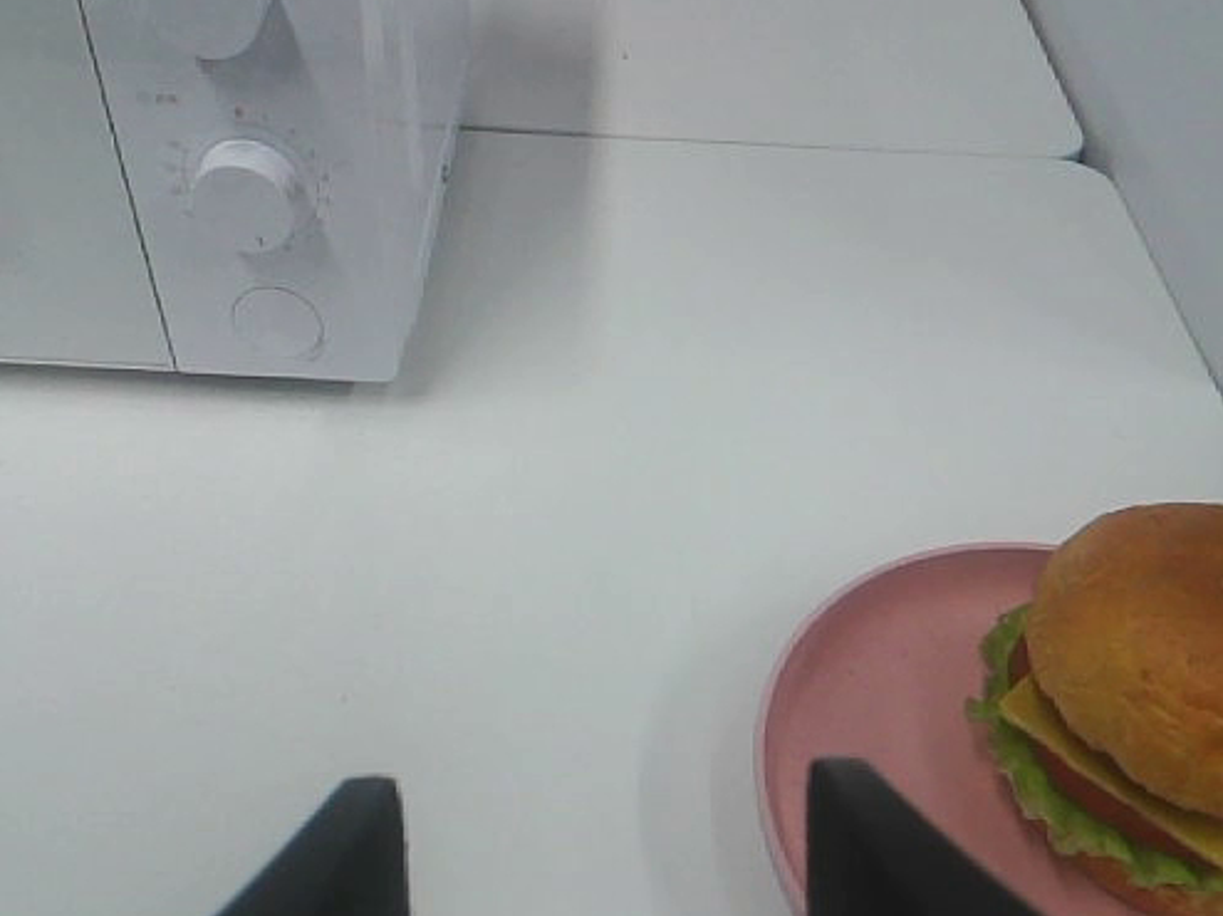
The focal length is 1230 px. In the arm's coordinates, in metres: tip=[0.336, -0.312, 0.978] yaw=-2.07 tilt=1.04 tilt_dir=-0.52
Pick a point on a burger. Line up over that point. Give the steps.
Burger: at (1199, 687)
Spot straight below the gripper: below the picture
Offset right in the picture ≈ 0.176 m
Offset up in the picture ≈ 0.127 m
Picture right, in the arm's axes = (cos(yaw), sin(yaw)) = (cos(-2.07), sin(-2.07)) = (-0.479, -0.878)
Picture up, in the arm's axes = (-sin(yaw), cos(yaw)) = (0.878, -0.479)
Move = offset right × picture right + offset up × picture up = 0.176 × (-0.479, -0.878) + 0.127 × (0.878, -0.479) = (0.027, -0.215) m
Goal = tip + move = (0.336, -0.312) + (0.027, -0.215) = (0.363, -0.527) m
Distance to move = √(0.027² + (-0.215)²) = 0.217 m
Lined up before the move (within 0.02 m)? 0.217 ≥ 0.02, so no
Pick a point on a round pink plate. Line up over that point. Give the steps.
Round pink plate: at (877, 709)
Spot straight below the gripper: below the picture
Offset right in the picture ≈ 0.112 m
Offset up in the picture ≈ 0.164 m
Picture right, in the arm's axes = (cos(yaw), sin(yaw)) = (cos(-2.07), sin(-2.07)) = (-0.479, -0.878)
Picture up, in the arm's axes = (-sin(yaw), cos(yaw)) = (0.878, -0.479)
Move = offset right × picture right + offset up × picture up = 0.112 × (-0.479, -0.878) + 0.164 × (0.878, -0.479) = (0.090, -0.177) m
Goal = tip + move = (0.336, -0.312) + (0.090, -0.177) = (0.426, -0.489) m
Distance to move = √(0.090² + (-0.177)²) = 0.199 m
Lined up before the move (within 0.02 m)? 0.199 ≥ 0.02, so no
